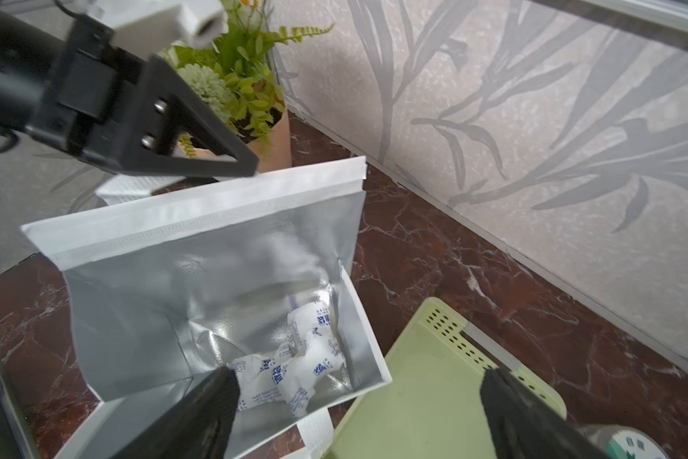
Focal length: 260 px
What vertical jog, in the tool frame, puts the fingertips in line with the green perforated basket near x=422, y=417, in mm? Down by 317mm
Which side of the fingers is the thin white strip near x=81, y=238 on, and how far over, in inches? Left by 7.3in
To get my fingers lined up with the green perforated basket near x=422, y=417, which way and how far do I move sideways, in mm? Right by 92mm
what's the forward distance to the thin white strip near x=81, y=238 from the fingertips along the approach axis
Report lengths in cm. About 8.6cm
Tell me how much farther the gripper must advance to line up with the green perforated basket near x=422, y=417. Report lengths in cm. About 16.6cm
